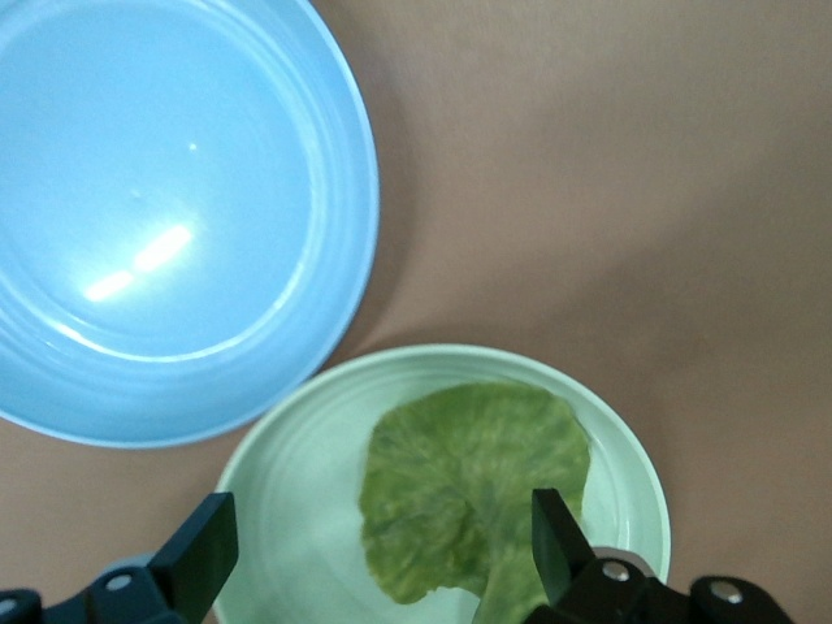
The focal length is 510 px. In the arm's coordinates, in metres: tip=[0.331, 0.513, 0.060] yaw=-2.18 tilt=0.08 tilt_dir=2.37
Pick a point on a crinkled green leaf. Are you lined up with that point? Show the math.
Crinkled green leaf: at (458, 458)
Where the gripper would land: (393, 436)
Error right in the picture ~ 0.027 m
Error up in the picture ~ -0.011 m
Picture right, in the arm's axes = (cos(yaw), sin(yaw)) = (cos(-2.18), sin(-2.18)) = (-0.572, -0.820)
Picture up, in the arm's axes = (-sin(yaw), cos(yaw)) = (0.820, -0.572)
Move = error right * picture right + error up * picture up = 0.027 * (-0.572, -0.820) + (-0.011) * (0.820, -0.572) = (-0.024, -0.016) m
New position = tip + move = (0.331, 0.513) + (-0.024, -0.016) = (0.307, 0.497) m
Length of the move = sqrt((-0.024)**2 + (-0.016)**2) = 0.029 m
Lined up (within 0.02 m)? 0.029 >= 0.02, so no
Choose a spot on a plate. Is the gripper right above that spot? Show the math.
Plate: at (189, 169)
Where the gripper would land: (393, 436)
Error right in the picture ~ -0.078 m
Error up in the picture ~ 0.108 m
Picture right, in the arm's axes = (cos(yaw), sin(yaw)) = (cos(-2.18), sin(-2.18)) = (-0.572, -0.820)
Picture up, in the arm's axes = (-sin(yaw), cos(yaw)) = (0.820, -0.572)
Move = error right * picture right + error up * picture up = -0.078 * (-0.572, -0.820) + 0.108 * (0.820, -0.572) = (0.133, 0.002) m
New position = tip + move = (0.331, 0.513) + (0.133, 0.002) = (0.464, 0.515) m
Length of the move = sqrt(0.133**2 + 0.002**2) = 0.133 m
Lined up (within 0.02 m)? 0.133 >= 0.02, so no
